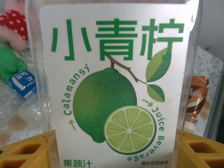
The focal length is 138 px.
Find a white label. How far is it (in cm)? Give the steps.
Position in the image: (115, 75)
Edges: (48, 85), (181, 85)
Size in pixels = 181 − 48 = 133 px
True size ≈ 5.0 cm
Depth = focal length × true size / size in pixels = 138 × 5.0 / 133 = 5.2 cm
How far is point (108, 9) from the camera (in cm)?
4.4
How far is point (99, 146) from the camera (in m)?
0.057
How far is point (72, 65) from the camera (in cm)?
4.9
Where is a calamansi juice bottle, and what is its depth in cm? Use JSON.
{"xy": [115, 91], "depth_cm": 5.1}
